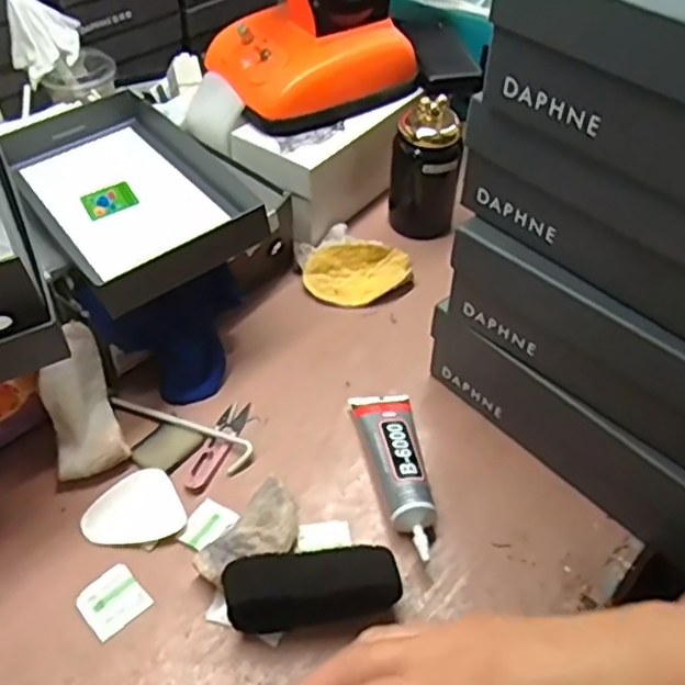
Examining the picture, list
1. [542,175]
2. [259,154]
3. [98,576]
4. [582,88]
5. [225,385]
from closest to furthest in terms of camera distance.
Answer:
[582,88]
[542,175]
[98,576]
[225,385]
[259,154]

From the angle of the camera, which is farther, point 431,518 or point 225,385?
point 225,385

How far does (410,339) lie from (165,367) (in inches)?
9.84

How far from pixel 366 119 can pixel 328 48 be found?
0.278 feet

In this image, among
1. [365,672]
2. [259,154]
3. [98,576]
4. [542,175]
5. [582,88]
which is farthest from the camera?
[259,154]

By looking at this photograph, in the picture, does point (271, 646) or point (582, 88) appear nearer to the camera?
point (582, 88)

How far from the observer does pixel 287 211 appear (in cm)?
76.5

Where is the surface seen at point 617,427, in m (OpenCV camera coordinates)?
(0.210, 0.065, 0.551)

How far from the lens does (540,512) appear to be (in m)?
0.617

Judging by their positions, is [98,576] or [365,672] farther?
[98,576]

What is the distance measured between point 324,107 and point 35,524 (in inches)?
20.15

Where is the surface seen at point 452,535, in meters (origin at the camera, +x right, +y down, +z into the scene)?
(0.092, 0.160, 0.600)

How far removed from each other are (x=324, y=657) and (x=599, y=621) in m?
0.310

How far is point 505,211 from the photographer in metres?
0.546

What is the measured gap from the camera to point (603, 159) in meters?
0.447

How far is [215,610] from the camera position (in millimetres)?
552

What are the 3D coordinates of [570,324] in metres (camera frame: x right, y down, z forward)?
(0.168, -0.013, 0.532)

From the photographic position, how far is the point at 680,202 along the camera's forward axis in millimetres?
423

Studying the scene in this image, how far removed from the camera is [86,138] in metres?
0.799

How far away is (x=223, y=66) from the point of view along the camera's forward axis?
0.816 m

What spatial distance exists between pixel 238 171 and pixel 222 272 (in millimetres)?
146

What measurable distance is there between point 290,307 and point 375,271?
0.339 feet

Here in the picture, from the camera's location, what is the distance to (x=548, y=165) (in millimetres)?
484
